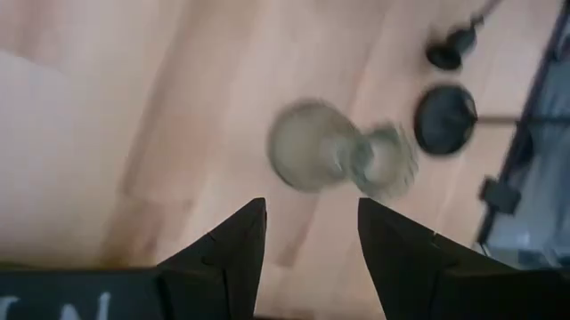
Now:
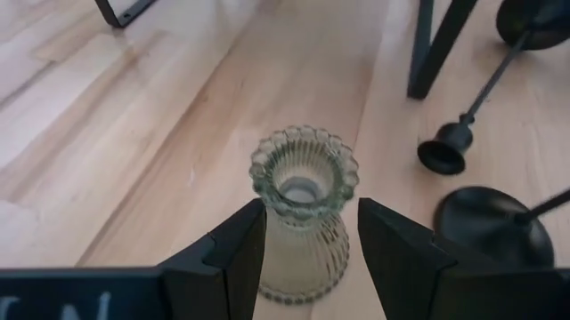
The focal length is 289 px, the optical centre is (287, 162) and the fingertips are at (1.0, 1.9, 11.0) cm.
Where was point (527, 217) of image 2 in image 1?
[474, 121]
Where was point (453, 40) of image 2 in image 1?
out of view
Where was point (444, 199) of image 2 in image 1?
[432, 91]
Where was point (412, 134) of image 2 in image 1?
[426, 20]
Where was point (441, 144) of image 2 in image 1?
[448, 49]
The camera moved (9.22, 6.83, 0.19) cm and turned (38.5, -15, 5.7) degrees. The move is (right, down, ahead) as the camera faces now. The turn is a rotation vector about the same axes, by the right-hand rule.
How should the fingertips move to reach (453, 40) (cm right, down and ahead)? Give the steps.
Same point in image 1: out of view, so can't triangulate
Depth by eye ≈ 19.8 cm
Right of the camera ≈ 11.5 cm
Down from the camera ≈ -8.5 cm
Offset = (right, down, depth) - fingertips = (11.5, -8.5, 19.8) - (1.0, 1.9, 11.0) = (10.5, -10.4, 8.8) cm
Between the fingers? no
